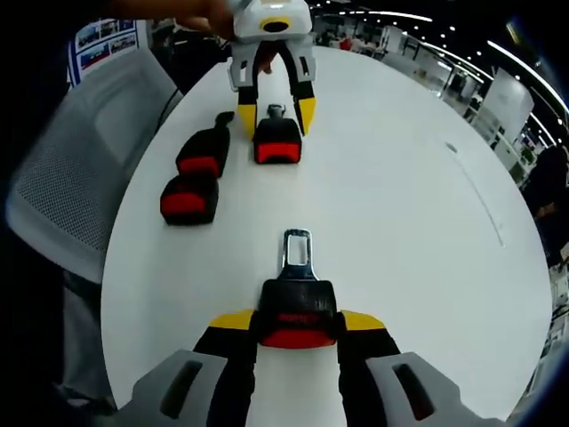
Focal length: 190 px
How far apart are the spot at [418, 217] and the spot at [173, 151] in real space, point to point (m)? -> 0.335 meters
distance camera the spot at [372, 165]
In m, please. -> 0.229 meters
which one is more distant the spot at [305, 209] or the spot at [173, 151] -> the spot at [173, 151]
